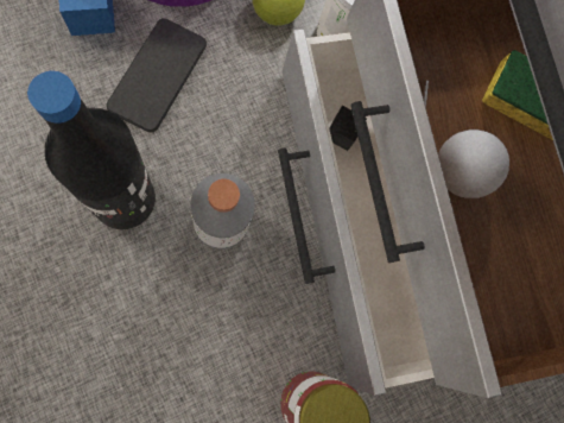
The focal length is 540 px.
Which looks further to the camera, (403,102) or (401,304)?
(401,304)

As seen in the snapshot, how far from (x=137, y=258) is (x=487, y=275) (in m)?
0.383

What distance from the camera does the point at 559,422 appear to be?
0.649 m

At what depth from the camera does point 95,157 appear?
42.0 cm

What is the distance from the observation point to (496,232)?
1.840 feet

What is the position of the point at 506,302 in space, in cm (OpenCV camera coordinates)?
(22.3, 9.0, 54.6)

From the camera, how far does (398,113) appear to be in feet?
1.639

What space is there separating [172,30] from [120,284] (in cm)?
32.7

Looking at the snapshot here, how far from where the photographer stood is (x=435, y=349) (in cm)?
50.9

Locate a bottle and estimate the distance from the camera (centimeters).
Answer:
(222, 210), 51.1 centimeters

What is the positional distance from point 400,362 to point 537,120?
0.304 m

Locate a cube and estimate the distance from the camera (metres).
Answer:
(86,1), 0.623 metres

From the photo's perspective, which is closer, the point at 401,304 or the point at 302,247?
the point at 302,247

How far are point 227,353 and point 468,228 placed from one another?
0.297 meters

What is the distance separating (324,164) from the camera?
1.849 ft

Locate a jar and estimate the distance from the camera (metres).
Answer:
[325,415], 0.492 metres

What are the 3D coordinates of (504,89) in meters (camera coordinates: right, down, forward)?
(0.229, -0.126, 0.566)

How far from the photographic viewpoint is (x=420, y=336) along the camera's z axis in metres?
0.639

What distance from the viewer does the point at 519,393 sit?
0.649m
